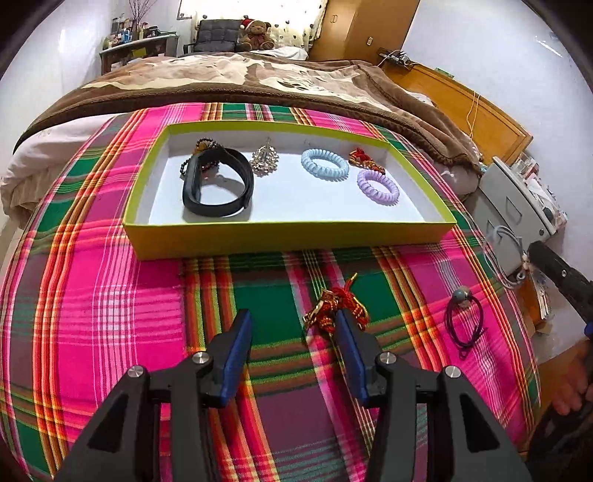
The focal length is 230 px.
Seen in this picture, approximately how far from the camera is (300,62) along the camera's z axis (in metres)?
1.269

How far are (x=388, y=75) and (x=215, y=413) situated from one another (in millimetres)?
2207

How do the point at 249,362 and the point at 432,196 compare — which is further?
the point at 432,196

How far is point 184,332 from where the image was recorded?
0.110m

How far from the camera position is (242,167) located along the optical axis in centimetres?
16.6

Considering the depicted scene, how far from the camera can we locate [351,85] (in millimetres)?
1073

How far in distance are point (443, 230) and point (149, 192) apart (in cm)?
26.1

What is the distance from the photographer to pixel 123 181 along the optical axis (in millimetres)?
162

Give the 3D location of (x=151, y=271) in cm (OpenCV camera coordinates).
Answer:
(-9.0, 1.0, 12.5)

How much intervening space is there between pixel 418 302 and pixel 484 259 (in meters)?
0.173

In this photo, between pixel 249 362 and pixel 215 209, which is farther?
pixel 215 209

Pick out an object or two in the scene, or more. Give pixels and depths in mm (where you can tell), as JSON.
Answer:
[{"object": "bead", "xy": [462, 318], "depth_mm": 159}, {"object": "pale hair tie", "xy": [509, 261]}, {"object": "purple coil tie", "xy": [377, 187]}, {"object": "red knot", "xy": [361, 158], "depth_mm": 254}, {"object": "black band", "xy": [218, 185]}, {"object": "sparkly brooch", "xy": [263, 161], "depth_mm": 203}]

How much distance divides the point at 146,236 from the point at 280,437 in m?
0.130

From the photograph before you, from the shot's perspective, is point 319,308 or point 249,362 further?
point 319,308

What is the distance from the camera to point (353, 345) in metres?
0.088

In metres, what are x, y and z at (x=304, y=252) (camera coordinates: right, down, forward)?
(0.008, -0.002, 0.162)

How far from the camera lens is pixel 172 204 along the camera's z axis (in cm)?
15.8

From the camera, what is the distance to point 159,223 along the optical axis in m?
0.145
